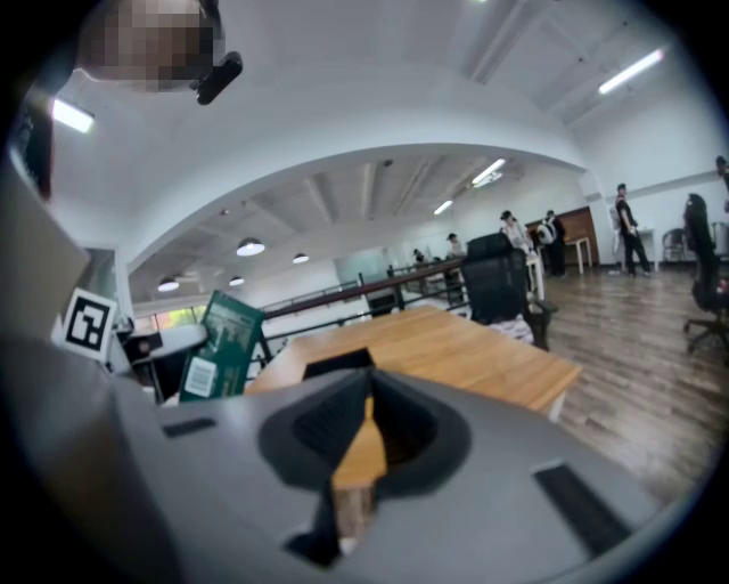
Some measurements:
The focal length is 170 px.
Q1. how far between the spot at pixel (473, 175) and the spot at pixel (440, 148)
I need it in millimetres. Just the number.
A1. 3744

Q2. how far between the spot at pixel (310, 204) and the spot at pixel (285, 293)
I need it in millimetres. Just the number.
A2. 3410

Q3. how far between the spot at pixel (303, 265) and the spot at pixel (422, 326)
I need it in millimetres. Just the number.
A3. 6181

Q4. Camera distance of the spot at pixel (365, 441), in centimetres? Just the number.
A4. 27

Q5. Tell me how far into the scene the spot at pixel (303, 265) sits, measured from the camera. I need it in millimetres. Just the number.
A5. 6238

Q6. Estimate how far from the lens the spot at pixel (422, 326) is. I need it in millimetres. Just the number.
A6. 801

